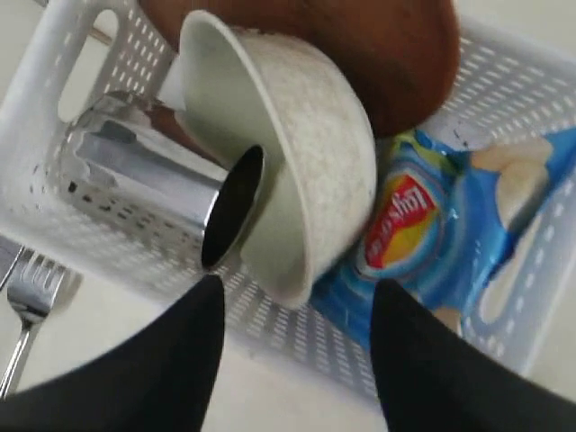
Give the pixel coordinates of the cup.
[154, 172]
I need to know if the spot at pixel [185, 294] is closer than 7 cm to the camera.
no
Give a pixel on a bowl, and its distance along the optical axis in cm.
[306, 153], 13.1 cm
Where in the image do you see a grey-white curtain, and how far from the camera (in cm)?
No grey-white curtain in view, so I can't say.
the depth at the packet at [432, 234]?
16.4 cm
